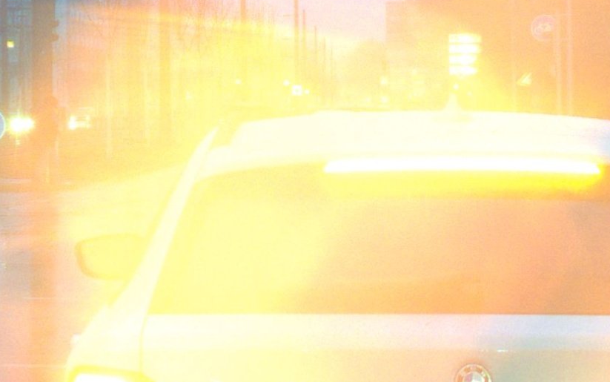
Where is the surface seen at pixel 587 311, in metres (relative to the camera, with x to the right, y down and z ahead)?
(0.54, 0.23, 4.89)

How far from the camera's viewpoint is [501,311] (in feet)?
16.1

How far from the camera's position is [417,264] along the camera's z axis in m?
4.93

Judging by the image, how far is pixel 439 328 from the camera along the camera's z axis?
4883 millimetres

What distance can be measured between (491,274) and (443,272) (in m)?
0.09

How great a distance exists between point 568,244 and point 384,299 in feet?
1.22

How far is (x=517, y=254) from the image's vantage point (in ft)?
16.1

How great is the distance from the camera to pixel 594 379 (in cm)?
486

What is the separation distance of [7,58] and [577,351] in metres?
40.5

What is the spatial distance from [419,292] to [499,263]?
0.17m

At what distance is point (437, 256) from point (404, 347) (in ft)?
0.61

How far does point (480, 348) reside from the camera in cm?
488

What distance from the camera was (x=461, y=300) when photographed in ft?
16.1

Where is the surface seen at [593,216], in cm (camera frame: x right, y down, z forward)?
(55, 5, 484)

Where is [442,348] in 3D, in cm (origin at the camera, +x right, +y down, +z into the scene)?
(26, 30, 489)

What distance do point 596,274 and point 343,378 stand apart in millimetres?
525

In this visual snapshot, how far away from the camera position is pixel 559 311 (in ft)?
16.0

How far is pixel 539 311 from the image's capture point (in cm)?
490
